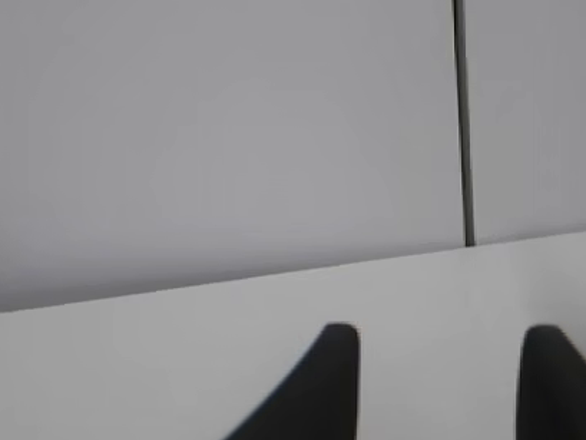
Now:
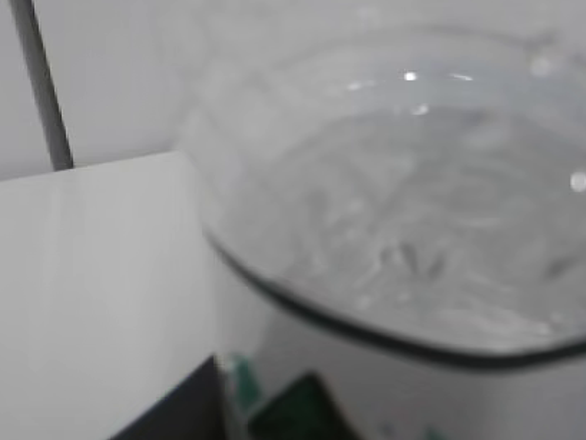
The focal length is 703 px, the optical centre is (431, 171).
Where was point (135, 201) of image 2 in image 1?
[512, 269]
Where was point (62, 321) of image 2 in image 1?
[495, 330]
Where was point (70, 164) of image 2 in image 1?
[474, 243]
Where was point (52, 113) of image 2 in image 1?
[467, 217]
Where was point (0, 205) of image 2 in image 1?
[445, 266]
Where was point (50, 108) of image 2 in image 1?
[466, 214]
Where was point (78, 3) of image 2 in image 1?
[488, 164]
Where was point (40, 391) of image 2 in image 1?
[496, 361]
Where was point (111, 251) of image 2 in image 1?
[507, 296]
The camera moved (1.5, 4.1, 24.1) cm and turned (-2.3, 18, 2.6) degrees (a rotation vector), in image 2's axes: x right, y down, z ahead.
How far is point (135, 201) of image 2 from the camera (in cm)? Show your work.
Match in image 1: (512, 269)
Lens distortion: small
Corrected for the turn = (512, 269) rotated by (2.3, -18, -2.6) degrees = (293, 242)
Shift in x = 293 - 135 = 158 px
Pixels from centre = 293 - 431 = -138 px
Depth = (focal length · move right - pixels from centre · move ahead) / shift = (703 · 1.5 - (-138) · 24.1) / 158 = (1054.5 - (-3325.8)) / 158 = 4380.3 / 158 = 27.7 cm
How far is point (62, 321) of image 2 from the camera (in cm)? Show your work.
Match in image 1: (495, 330)
Lens distortion: small
Corrected for the turn = (495, 330) rotated by (2.3, -18, -2.6) degrees = (278, 305)
Shift in x = 278 - 62 = 216 px
Pixels from centre = 278 - 431 = -153 px
Depth = (focal length · move right - pixels from centre · move ahead) / shift = (703 · 1.5 - (-153) · 24.1) / 216 = (1054.5 - (-3687.3)) / 216 = 4741.8 / 216 = 22.0 cm
